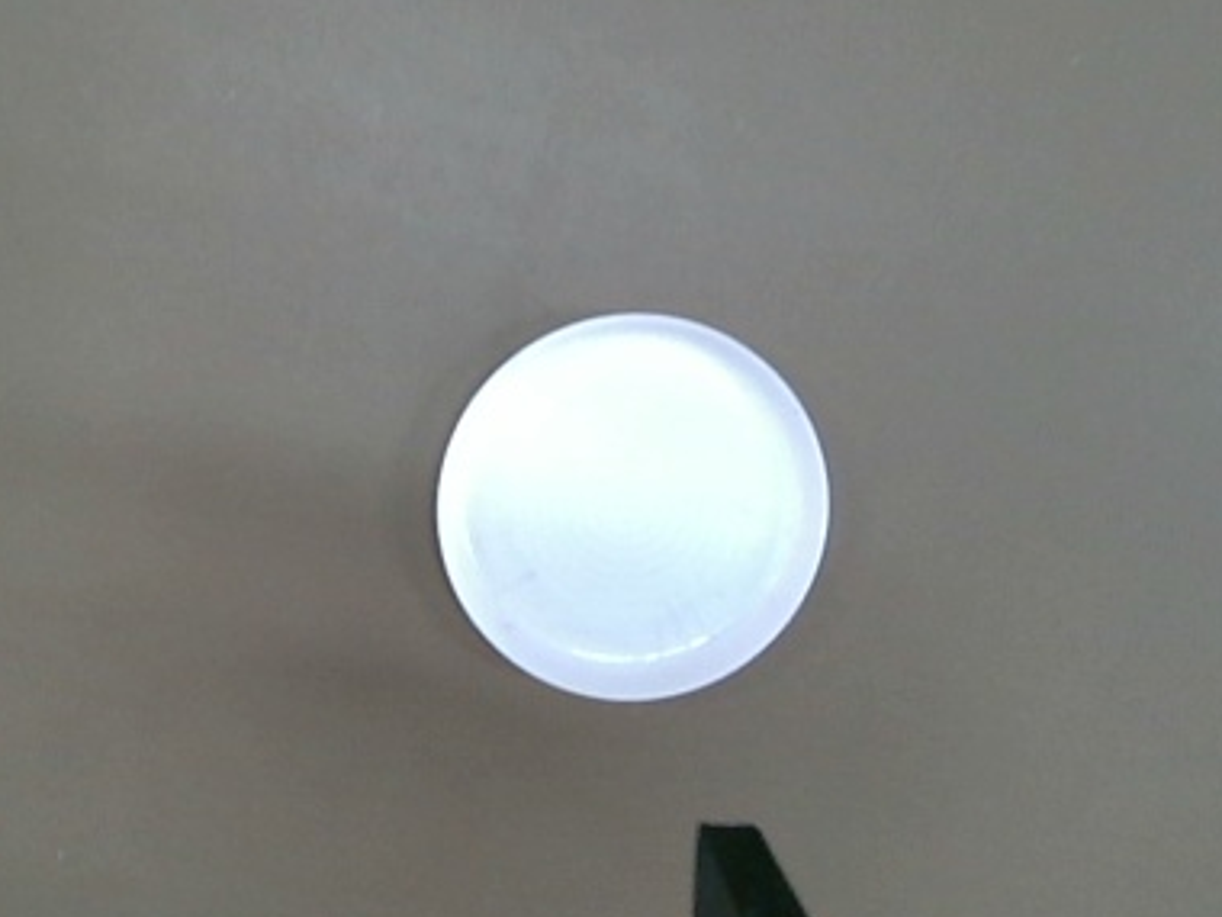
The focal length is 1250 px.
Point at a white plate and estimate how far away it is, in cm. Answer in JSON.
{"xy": [635, 506], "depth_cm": 59.9}
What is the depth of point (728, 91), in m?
0.584
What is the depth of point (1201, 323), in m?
0.592
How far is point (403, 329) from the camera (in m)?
0.598
